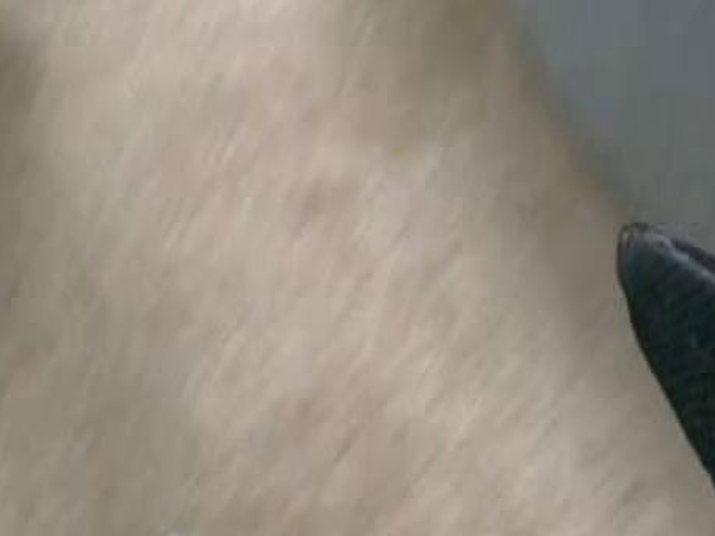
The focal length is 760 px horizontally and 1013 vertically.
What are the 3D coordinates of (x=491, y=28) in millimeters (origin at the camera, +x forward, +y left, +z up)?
(497, -82, 113)

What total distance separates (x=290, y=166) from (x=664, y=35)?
0.637ft

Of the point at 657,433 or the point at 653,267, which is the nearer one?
the point at 653,267

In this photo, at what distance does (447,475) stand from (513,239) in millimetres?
114

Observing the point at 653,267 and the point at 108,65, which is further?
the point at 108,65

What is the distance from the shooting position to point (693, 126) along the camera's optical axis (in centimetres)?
39.6

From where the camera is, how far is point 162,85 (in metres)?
0.439

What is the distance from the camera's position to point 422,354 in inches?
15.92

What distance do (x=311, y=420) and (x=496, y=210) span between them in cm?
14.5

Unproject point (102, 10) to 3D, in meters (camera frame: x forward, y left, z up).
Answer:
(0.450, 0.157, 0.120)

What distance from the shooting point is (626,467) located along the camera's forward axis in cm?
40.1

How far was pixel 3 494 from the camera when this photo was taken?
33.9 centimetres

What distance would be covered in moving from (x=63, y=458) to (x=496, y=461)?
0.211 m

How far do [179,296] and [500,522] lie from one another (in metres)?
0.180

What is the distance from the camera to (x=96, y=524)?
0.342 meters

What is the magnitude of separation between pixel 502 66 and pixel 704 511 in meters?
0.218

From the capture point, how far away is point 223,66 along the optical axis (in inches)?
17.80

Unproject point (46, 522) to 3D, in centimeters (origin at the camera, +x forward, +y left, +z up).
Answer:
(33.8, 14.5, -8.9)

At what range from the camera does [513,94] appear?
1.579 ft

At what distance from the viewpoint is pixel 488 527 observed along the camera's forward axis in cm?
37.8
